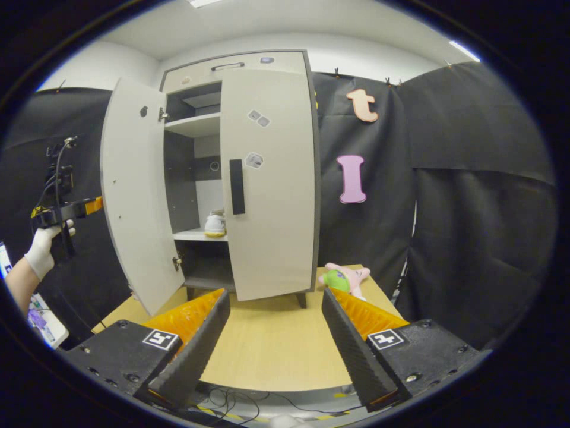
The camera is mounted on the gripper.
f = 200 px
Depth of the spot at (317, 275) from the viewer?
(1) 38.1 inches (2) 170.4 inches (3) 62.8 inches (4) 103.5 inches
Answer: (1) 38.1 inches
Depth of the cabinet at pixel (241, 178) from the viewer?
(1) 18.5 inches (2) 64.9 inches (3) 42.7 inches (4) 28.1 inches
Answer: (1) 18.5 inches
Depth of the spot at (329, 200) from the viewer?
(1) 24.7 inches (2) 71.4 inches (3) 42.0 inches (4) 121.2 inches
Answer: (3) 42.0 inches
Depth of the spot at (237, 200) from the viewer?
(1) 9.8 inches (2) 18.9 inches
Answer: (2) 18.9 inches
